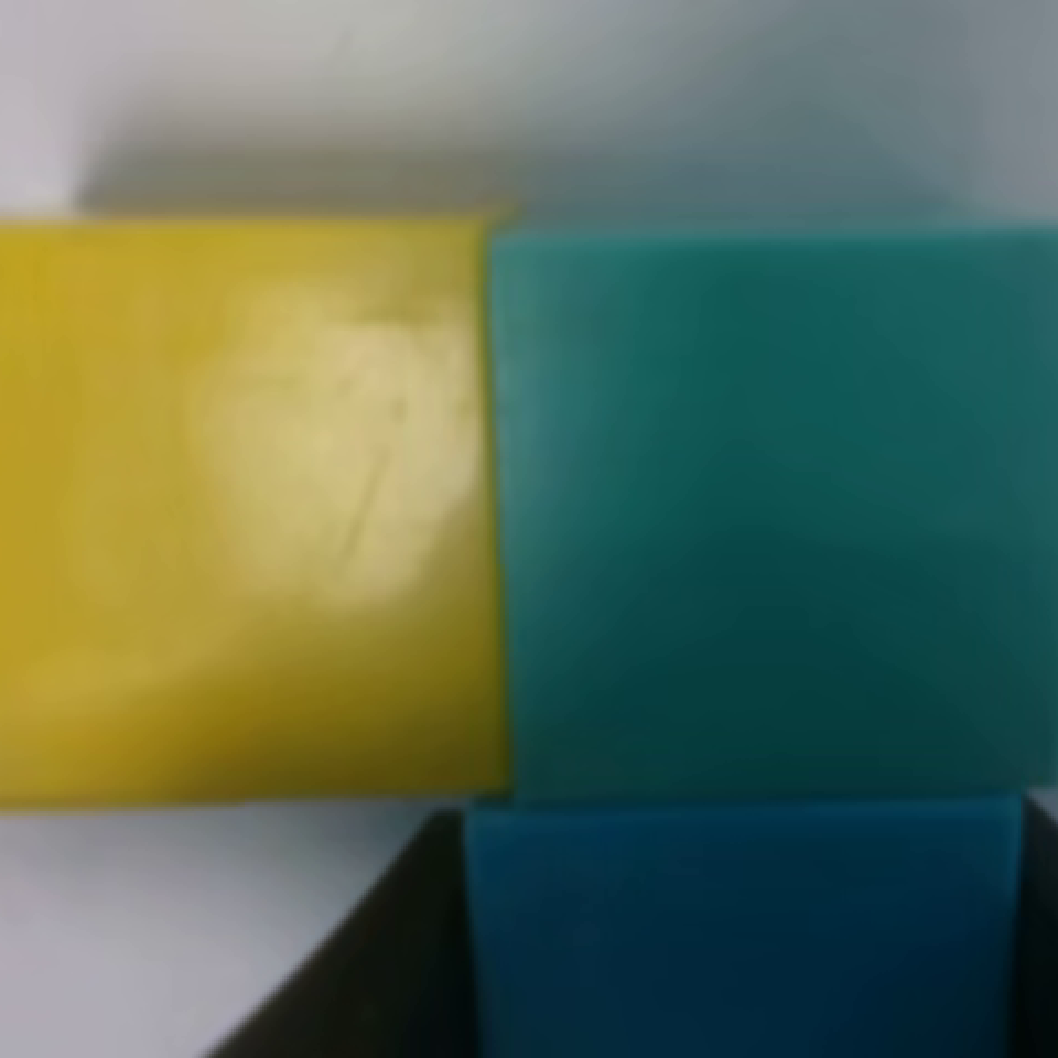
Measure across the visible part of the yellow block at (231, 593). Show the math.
Physical size ≈ 3.9 cm
Endpoints: (226, 222), (235, 801)
Apparent size = √((235 − 226)² + (801 − 222)²) = 579 px
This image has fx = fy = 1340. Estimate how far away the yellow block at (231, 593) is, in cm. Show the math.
Depth = focal length × physical size / apparent size = 1340 × 3.9 / 579 = 9.0 cm
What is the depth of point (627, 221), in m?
0.124
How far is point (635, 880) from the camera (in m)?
0.099
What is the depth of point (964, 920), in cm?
10.3
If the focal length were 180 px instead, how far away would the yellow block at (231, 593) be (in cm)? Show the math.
Depth = focal length × physical size / apparent size = 180 × 3.9 / 579 = 1.2 cm
